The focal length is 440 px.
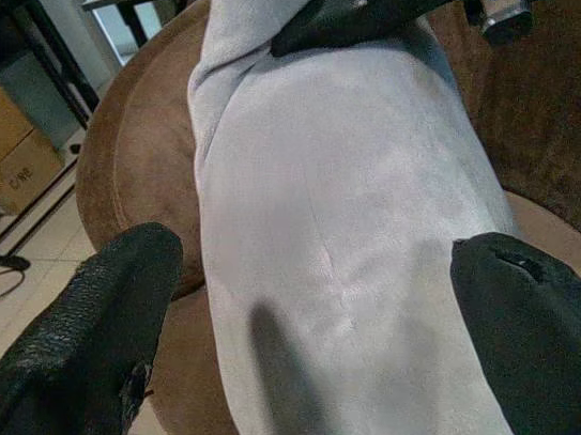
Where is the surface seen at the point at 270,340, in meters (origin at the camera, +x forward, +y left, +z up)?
(0.155, 0.007, -0.044)

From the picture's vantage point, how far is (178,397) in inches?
23.05

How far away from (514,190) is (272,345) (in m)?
0.637

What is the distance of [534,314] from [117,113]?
65.9 centimetres

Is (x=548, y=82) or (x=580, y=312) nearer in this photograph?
(x=580, y=312)

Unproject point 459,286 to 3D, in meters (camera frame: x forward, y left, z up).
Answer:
(0.104, -0.040, -0.016)

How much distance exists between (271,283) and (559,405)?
0.106 meters

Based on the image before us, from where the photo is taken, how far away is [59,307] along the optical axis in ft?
0.213

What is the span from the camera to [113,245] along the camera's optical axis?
8.3 cm

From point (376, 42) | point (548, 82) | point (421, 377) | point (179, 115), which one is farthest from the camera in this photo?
point (179, 115)

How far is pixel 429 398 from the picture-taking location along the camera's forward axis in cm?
12.5

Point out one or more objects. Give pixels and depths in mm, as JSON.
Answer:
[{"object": "pillow", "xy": [347, 280], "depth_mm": 147}]

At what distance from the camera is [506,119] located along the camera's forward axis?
62.4cm

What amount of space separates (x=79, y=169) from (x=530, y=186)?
66.5 centimetres

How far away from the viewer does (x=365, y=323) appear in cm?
13.9

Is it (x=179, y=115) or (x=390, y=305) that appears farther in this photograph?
(x=179, y=115)

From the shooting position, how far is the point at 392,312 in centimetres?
13.7

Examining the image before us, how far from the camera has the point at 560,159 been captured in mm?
585
